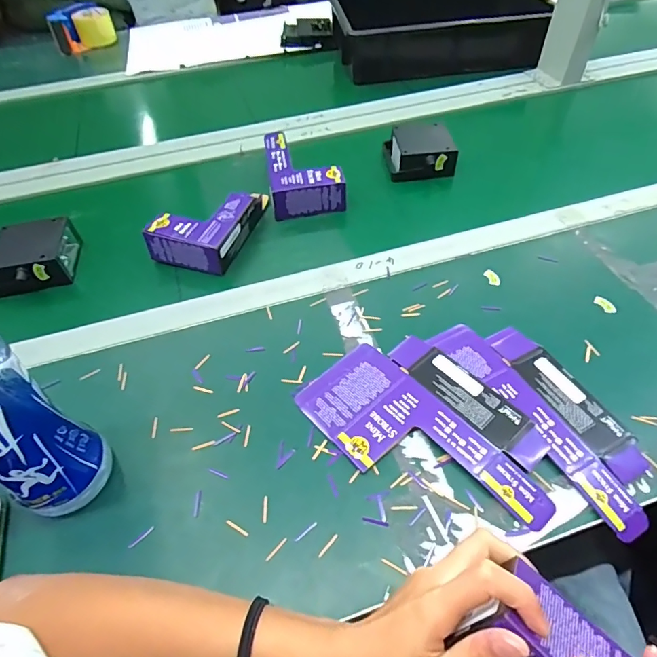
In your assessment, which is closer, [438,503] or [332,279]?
[438,503]

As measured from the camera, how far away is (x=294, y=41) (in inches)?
38.54

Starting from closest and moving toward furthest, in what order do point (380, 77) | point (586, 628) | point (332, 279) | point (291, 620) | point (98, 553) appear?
1. point (586, 628)
2. point (291, 620)
3. point (98, 553)
4. point (332, 279)
5. point (380, 77)

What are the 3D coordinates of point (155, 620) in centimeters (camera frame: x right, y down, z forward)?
(-11.0, 18.4, 28.2)

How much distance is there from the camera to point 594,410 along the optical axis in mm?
388

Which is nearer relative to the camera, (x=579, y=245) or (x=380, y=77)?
(x=579, y=245)

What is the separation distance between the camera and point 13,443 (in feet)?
0.916

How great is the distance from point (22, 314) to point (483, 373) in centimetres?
53.3

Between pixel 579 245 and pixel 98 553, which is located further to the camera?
pixel 579 245

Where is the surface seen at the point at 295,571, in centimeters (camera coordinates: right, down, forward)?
(-2.4, 17.7, 32.6)

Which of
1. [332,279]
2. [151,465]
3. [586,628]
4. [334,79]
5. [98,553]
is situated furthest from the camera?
[334,79]

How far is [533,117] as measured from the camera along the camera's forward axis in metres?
0.815

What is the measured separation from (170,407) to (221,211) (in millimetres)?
248

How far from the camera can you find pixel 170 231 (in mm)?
517

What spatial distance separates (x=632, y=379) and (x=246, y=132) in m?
0.645

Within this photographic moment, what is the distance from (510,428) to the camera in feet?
1.239

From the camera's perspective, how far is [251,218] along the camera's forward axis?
0.564 meters

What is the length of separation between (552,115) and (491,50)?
0.183 meters

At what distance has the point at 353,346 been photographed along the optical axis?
44.9 cm

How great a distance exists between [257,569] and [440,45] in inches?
36.65

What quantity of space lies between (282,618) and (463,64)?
97.5cm

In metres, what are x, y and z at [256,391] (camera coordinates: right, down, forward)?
(-0.068, 0.060, 0.423)

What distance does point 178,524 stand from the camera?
13.75 inches
